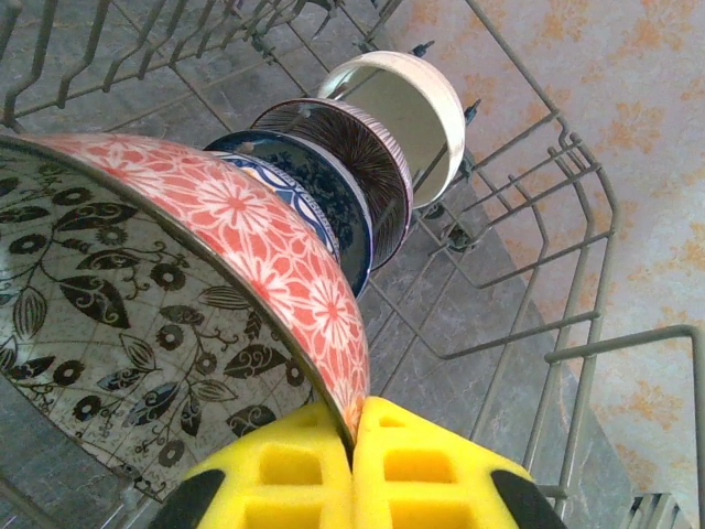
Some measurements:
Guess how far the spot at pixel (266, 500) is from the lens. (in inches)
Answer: 2.3 in, roughly.
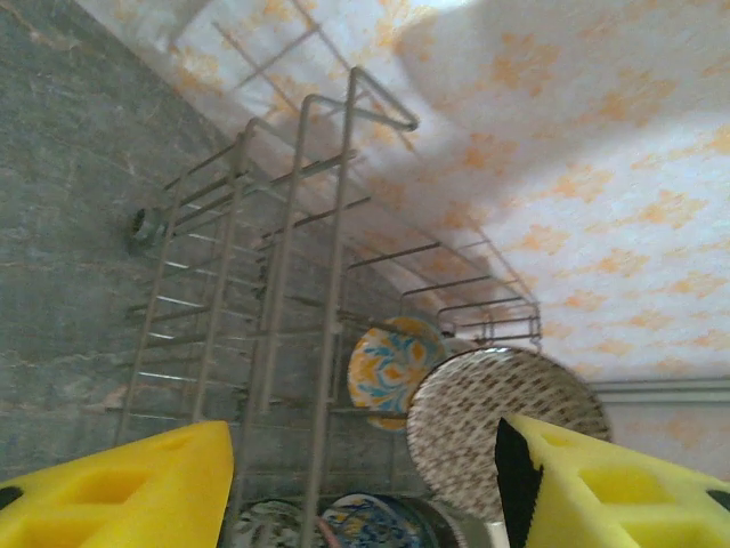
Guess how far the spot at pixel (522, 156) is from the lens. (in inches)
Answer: 16.5 in, roughly.
